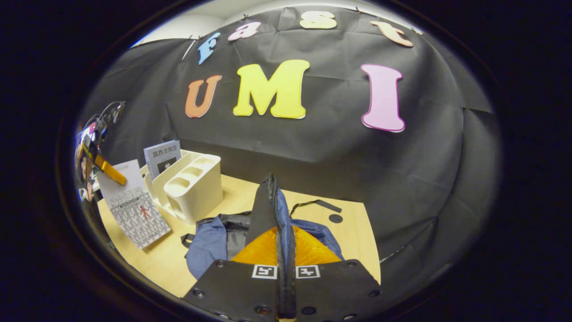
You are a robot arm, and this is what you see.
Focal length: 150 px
the point at (208, 219) or the point at (238, 194) nearer to camera
the point at (208, 219)
the point at (183, 259) or the point at (393, 239) nearer to camera
the point at (183, 259)
the bookshelf at (192, 183) or the point at (382, 172) nearer to camera
the bookshelf at (192, 183)
What depth would a depth sensor at the camera report for the point at (388, 221)? [mm]
~511 mm
What's the depth of the point at (316, 171) in this frame? [mm]
~588 mm
Straight-line distance, the point at (238, 194) to the bookshelf at (192, 183)? [mm]
~276 mm
